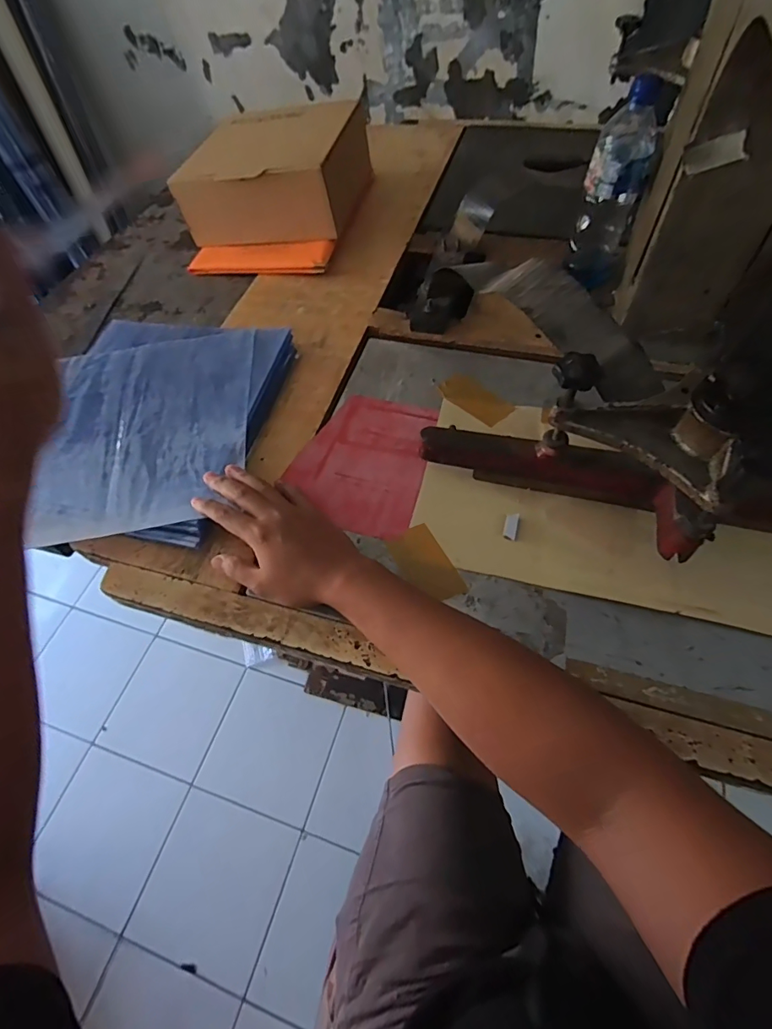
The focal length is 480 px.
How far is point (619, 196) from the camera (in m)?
0.583
